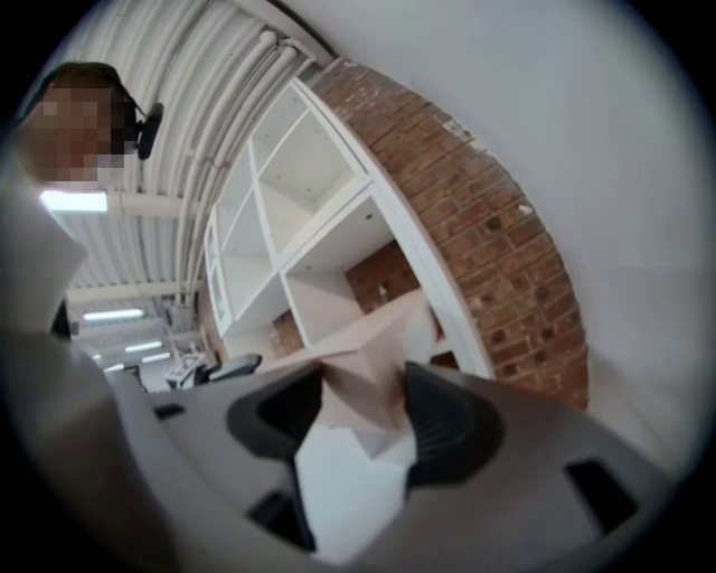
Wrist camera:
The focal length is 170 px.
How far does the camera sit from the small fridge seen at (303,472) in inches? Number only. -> not visible
Say which is nearer to the lens: the point at (261,242) or the point at (377,298). -> point at (377,298)
box visible? True or false? -> true
